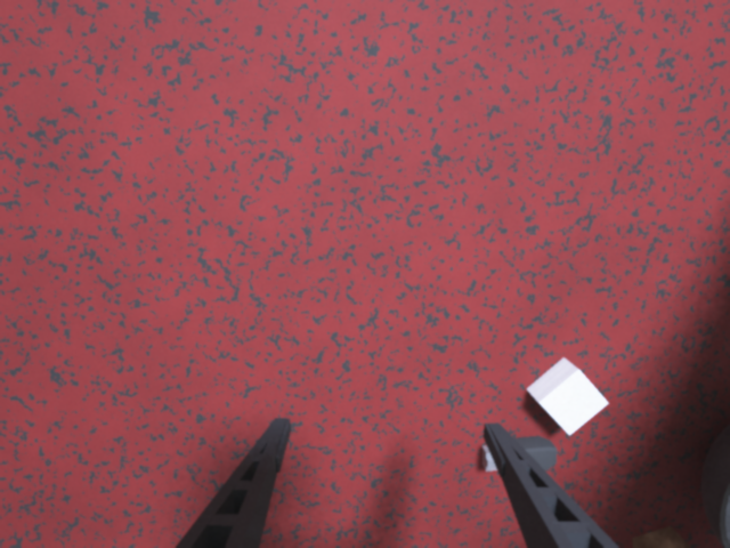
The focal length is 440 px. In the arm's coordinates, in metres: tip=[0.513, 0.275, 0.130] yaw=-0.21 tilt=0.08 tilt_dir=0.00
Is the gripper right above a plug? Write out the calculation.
Plug: pixel (534, 446)
Where the gripper would land: (366, 334)
Gap right in the picture ≈ 0.094 m
Gap up in the picture ≈ -0.062 m
Picture right, in the arm's axes = (cos(yaw), sin(yaw)) = (cos(-0.21), sin(-0.21)) = (0.978, -0.208)
Picture up, in the arm's axes = (-sin(yaw), cos(yaw)) = (0.208, 0.978)
Move = gap right × picture right + gap up × picture up = 0.094 × (0.978, -0.208) + (-0.062) × (0.208, 0.978) = (0.079, -0.080) m
Goal = tip + move = (0.513, 0.275) + (0.079, -0.080) = (0.592, 0.195) m
Distance to move = √(0.079² + (-0.080)²) = 0.112 m
Lined up (within 0.02 m)? 0.112 ≥ 0.02, so no
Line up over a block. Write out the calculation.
Block: pixel (567, 395)
Where the gripper would land: (366, 334)
Gap right in the picture ≈ 0.106 m
Gap up in the picture ≈ -0.027 m
Picture right, in the arm's axes = (cos(yaw), sin(yaw)) = (cos(-0.21), sin(-0.21)) = (0.978, -0.208)
Picture up, in the arm's axes = (-sin(yaw), cos(yaw)) = (0.208, 0.978)
Move = gap right × picture right + gap up × picture up = 0.106 × (0.978, -0.208) + (-0.027) × (0.208, 0.978) = (0.098, -0.048) m
Goal = tip + move = (0.513, 0.275) + (0.098, -0.048) = (0.611, 0.227) m
Distance to move = √(0.098² + (-0.048)²) = 0.109 m
Lined up before moving (within 0.02 m)? 0.109 ≥ 0.02, so no
